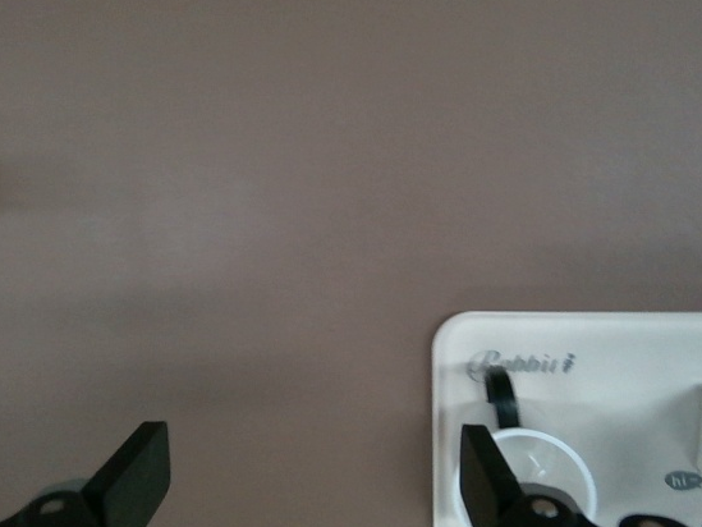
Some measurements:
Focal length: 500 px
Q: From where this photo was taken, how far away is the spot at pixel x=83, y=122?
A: 466 mm
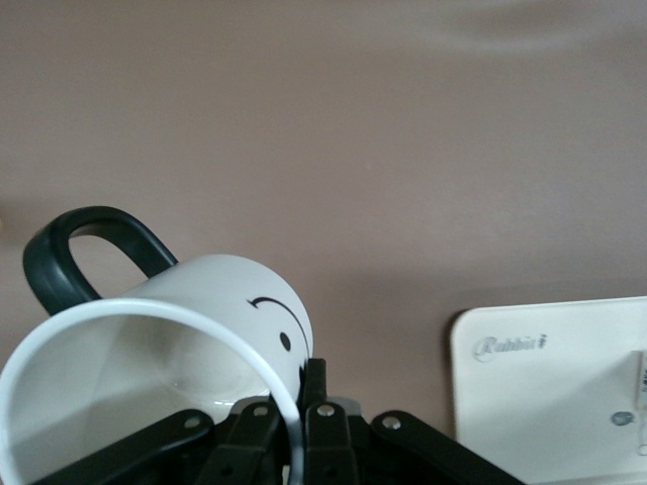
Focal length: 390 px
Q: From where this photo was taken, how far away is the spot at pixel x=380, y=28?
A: 450 mm
